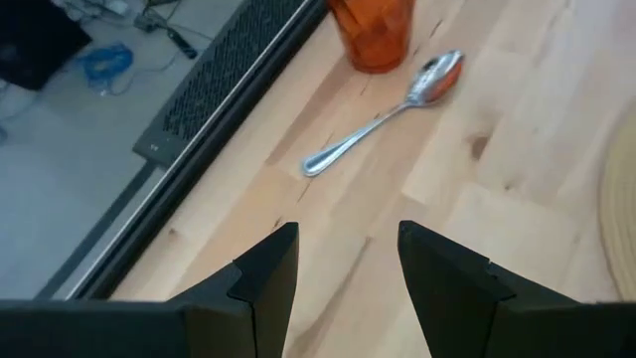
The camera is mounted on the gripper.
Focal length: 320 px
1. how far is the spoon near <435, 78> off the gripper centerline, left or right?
right by 9.5 centimeters
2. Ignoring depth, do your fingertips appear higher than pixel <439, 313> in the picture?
yes
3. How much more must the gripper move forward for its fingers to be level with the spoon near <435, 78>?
21.5 centimeters
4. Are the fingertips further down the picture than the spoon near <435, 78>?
yes
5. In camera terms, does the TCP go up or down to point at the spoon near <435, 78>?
up
